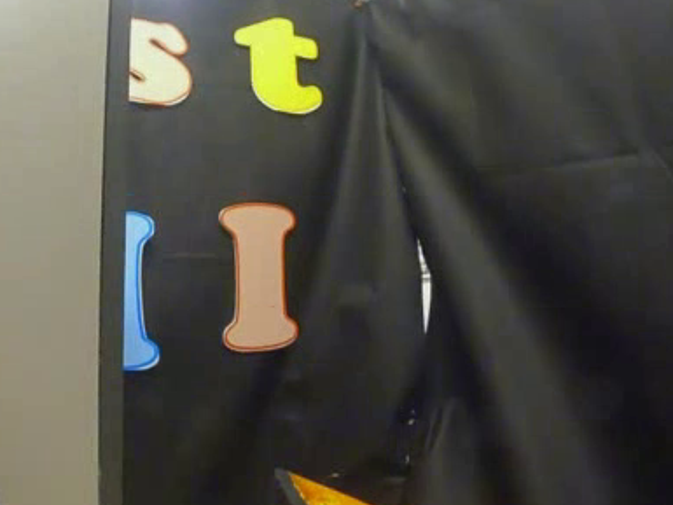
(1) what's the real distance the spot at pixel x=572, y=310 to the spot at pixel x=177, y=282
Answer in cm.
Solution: Roughly 64.3 centimetres
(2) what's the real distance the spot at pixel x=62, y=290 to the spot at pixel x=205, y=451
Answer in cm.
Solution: Roughly 72.2 centimetres
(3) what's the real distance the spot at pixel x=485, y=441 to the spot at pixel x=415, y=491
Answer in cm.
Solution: Roughly 20.4 centimetres
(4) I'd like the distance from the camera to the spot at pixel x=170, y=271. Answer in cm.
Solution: Roughly 90.0 centimetres
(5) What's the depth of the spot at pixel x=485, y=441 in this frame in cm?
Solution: Roughly 91.4 centimetres
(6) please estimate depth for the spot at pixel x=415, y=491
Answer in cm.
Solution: Roughly 100.6 centimetres
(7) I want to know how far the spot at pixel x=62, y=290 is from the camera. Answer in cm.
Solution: Roughly 31.6 centimetres
